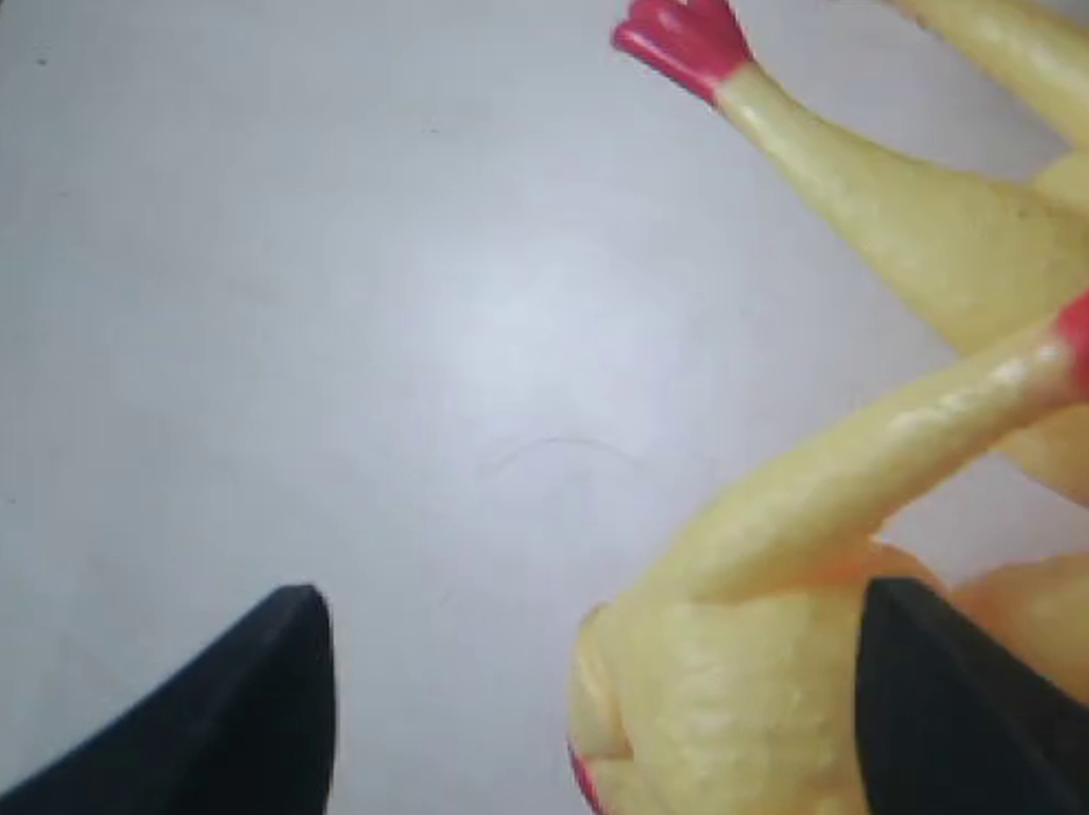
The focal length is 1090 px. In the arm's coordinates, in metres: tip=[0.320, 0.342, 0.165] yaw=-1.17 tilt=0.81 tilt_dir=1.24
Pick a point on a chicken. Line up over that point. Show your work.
Chicken: at (714, 674)
Where the gripper would land: (1055, 595)
Offset right in the image ≈ -0.031 m
Offset up in the image ≈ -0.013 m
Image right, in the arm's axes = (cos(yaw), sin(yaw)) = (cos(-1.17), sin(-1.17)) = (0.390, -0.921)
Image up, in the arm's axes = (-sin(yaw), cos(yaw)) = (0.921, 0.390)
Move = offset right × image right + offset up × image up = -0.031 × (0.390, -0.921) + (-0.013) × (0.921, 0.390) = (-0.024, 0.023) m
Goal = tip + move = (0.320, 0.342) + (-0.024, 0.023) = (0.296, 0.365) m
Length of the move = √((-0.024)² + 0.023²) = 0.033 m
Lined up before the move (within 0.02 m)? 0.033 ≥ 0.02, so no
